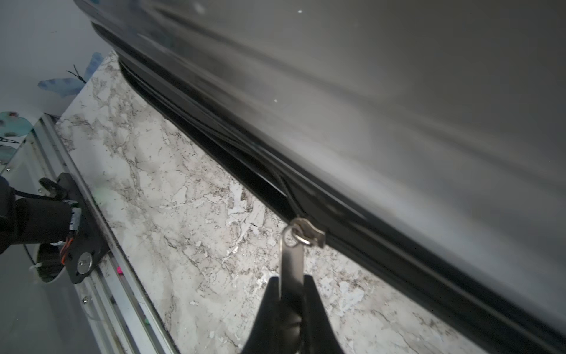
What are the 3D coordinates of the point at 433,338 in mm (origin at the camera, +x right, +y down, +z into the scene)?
(133, 135, 177)

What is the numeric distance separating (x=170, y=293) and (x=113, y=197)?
0.189 metres

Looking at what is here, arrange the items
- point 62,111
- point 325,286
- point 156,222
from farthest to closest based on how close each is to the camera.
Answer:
point 62,111, point 156,222, point 325,286

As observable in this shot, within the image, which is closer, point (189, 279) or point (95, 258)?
point (189, 279)

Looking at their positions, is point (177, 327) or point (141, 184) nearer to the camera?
point (177, 327)

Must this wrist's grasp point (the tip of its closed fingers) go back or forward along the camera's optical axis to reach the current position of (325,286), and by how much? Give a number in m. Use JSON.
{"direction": "forward", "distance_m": 0.115}

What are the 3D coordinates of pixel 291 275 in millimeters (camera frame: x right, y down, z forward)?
(3, 38, 82)

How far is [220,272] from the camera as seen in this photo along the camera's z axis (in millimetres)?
248

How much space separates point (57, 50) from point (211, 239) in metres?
0.540

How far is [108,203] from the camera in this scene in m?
0.333

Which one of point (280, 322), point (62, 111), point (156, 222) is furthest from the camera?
point (62, 111)

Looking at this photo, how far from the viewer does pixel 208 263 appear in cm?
25.5

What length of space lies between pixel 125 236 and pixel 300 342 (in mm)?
344

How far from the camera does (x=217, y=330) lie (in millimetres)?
234

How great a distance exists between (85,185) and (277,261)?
385mm

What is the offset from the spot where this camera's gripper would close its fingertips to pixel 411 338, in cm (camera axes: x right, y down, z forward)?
(11.6, 8.8, 8.6)

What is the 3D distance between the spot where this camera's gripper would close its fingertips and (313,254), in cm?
13.3

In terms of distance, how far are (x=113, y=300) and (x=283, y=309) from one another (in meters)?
0.351

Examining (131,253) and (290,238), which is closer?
(290,238)

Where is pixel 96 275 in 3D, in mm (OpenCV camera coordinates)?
(-288, 142, 303)

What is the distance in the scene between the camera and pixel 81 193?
357 millimetres

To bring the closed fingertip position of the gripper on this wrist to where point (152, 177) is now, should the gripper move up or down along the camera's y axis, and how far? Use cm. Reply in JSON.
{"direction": "up", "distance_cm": 4.9}

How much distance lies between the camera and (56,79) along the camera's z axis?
0.447 m

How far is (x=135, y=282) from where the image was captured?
281mm

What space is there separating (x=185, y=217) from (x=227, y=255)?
85 millimetres

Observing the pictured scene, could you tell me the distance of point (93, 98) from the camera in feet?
1.356

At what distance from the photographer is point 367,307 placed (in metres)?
0.196
